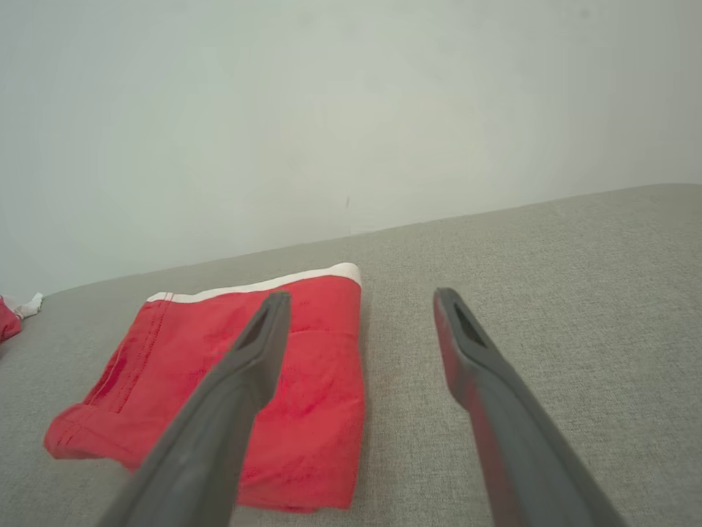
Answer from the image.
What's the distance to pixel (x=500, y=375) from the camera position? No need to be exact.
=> 74 millimetres.
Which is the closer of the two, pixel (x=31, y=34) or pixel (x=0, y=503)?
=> Pixel (x=0, y=503).
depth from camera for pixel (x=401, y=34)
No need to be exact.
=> 523 millimetres.
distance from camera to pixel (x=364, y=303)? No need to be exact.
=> 310 millimetres.
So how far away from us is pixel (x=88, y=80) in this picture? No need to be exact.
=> 623 millimetres.
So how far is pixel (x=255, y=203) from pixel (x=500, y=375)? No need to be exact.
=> 641 millimetres.
